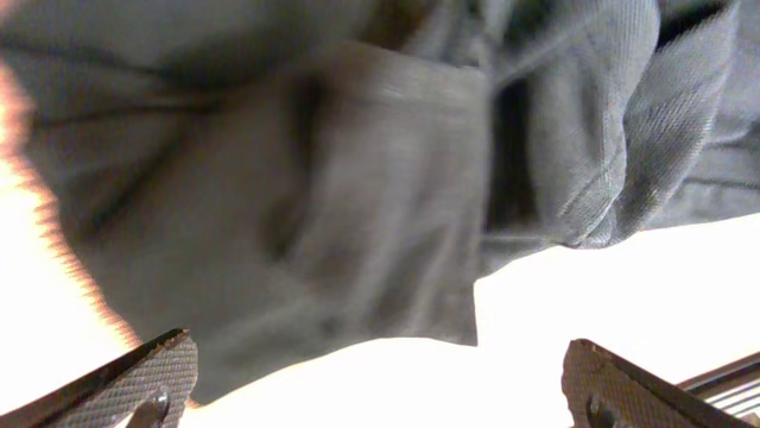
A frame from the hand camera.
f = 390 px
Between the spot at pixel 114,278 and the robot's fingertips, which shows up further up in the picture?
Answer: The spot at pixel 114,278.
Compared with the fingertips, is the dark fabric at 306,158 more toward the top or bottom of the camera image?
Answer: Top.
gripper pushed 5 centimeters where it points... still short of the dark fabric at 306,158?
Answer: Yes.
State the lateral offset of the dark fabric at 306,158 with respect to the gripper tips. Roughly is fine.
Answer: 3 centimeters left.
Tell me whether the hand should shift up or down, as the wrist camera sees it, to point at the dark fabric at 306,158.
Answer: Up.
